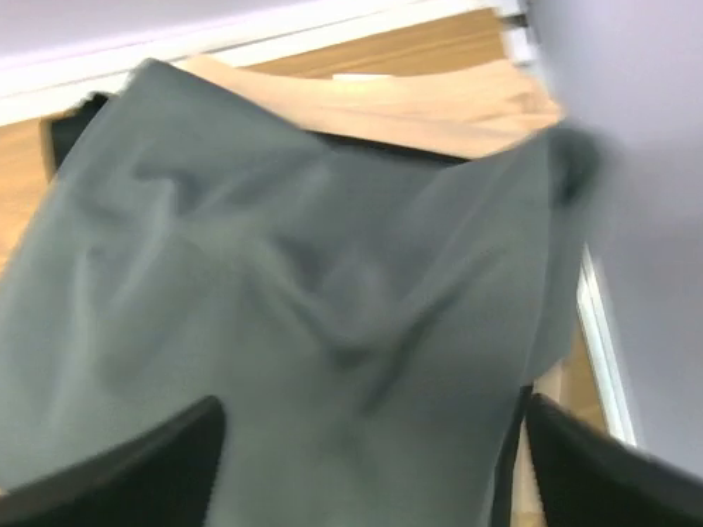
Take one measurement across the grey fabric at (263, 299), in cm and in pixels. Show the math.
True size ≈ 23.5 cm
Endpoints: (35, 218), (519, 391)
Size in pixels = √((519 − 35)² + (391 − 218)²) = 514 px
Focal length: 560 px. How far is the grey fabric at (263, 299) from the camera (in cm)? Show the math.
Distance = focal length × true size / size in pixels = 560 × 23.5 / 514 = 25.6 cm
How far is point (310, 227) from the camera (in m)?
0.261
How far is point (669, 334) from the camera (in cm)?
29.8
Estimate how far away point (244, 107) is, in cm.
26.5
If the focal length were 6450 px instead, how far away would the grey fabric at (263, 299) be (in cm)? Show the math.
Distance = focal length × true size / size in pixels = 6450 × 23.5 / 514 = 294.9 cm
